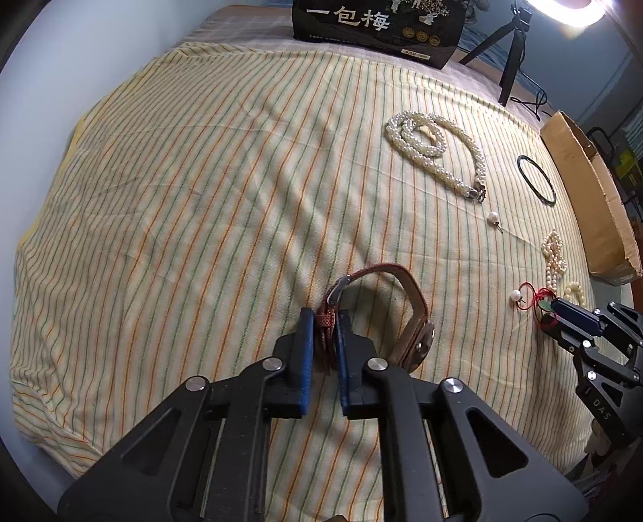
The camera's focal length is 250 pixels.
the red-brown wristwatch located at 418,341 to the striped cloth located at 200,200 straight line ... 5.8 inches
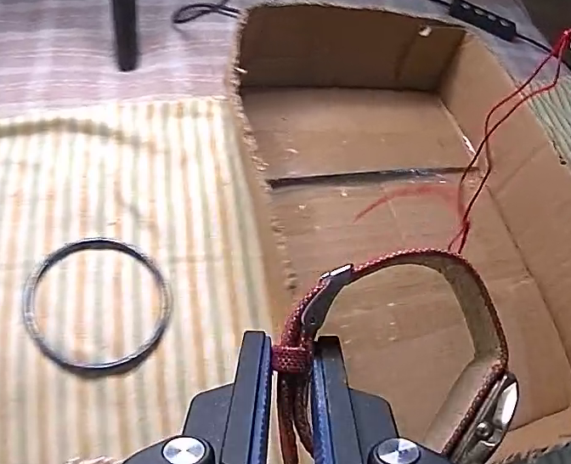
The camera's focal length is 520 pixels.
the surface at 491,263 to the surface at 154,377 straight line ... 7.7 inches
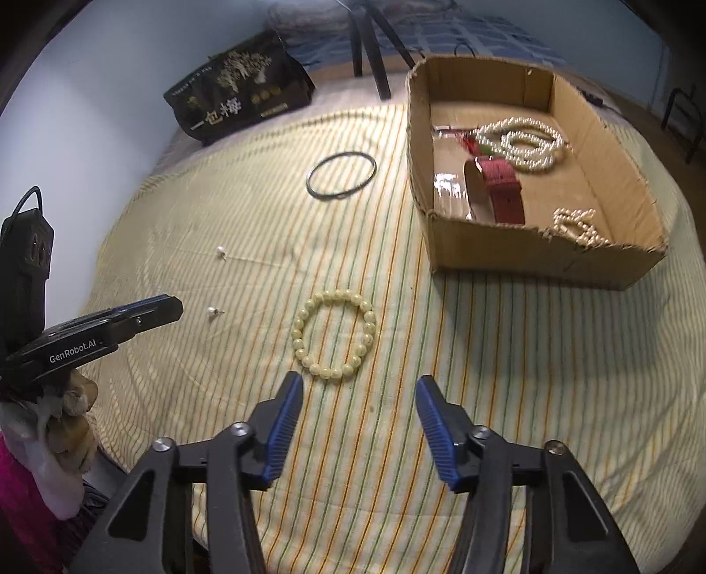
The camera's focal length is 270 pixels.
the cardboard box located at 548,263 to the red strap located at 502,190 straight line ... 1.9 inches
